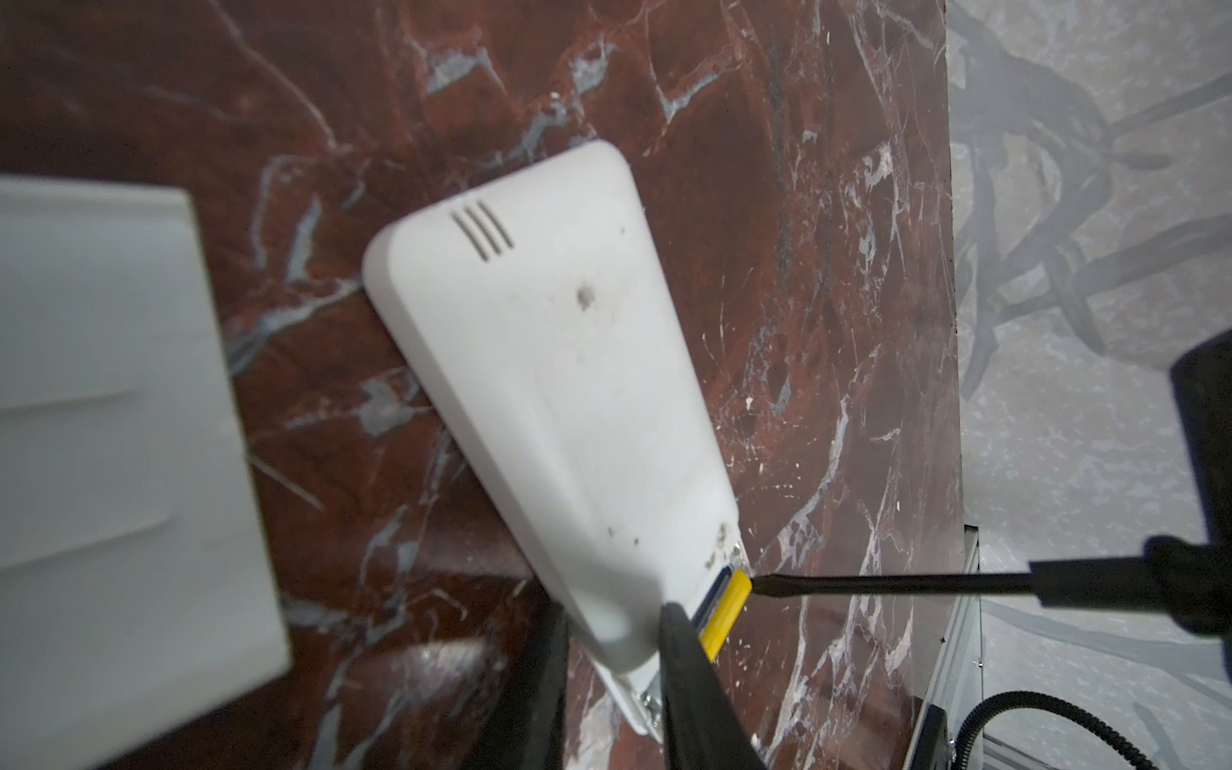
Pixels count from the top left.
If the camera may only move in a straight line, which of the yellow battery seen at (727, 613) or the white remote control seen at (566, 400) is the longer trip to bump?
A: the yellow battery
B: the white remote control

A

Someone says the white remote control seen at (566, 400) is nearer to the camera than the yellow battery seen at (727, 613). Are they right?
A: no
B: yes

B

